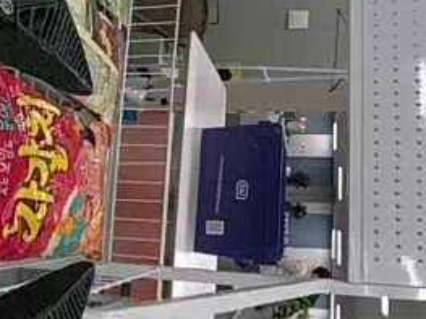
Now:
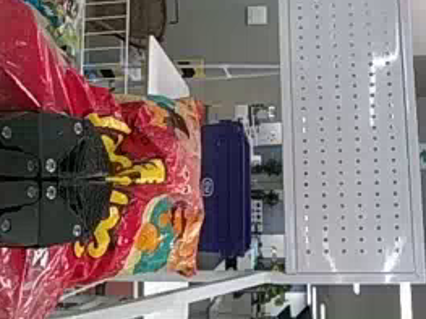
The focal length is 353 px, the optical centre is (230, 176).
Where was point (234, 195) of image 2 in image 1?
[269, 200]
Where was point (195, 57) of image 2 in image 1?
[230, 60]
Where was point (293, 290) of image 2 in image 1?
[317, 307]
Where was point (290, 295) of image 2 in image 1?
[314, 311]
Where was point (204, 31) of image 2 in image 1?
[244, 34]
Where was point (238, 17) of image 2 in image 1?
[279, 20]
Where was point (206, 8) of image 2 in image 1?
[247, 11]
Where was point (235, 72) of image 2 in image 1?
[275, 74]
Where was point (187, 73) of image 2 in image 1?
[223, 75]
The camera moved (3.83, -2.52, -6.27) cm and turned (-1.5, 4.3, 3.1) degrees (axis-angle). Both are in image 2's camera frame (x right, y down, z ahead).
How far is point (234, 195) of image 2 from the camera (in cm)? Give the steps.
In image 1: (269, 200)
Lens distortion: small
With the camera's turn undone = (269, 200) rotated by (1.5, -4.3, -3.1) degrees = (243, 189)
Parallax in x = 243 - 234 = 9 px, too small to triangulate
Depth ~ 137.2 cm
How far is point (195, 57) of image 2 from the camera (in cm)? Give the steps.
In image 1: (230, 60)
Lens distortion: small
With the camera's turn undone = (230, 60) rotated by (1.5, -4.3, -3.1) degrees = (197, 50)
Parallax in y = 50 - 57 = -7 px, too small to triangulate
Depth ~ 235.0 cm
